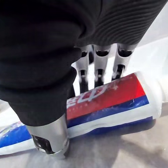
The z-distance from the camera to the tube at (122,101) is 0.092 m.
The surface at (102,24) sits 0.069 m from the camera.
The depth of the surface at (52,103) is 0.067 m.
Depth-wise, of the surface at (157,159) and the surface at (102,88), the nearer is the surface at (157,159).
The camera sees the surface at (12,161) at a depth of 0.130 m.
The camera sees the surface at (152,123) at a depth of 0.098 m.
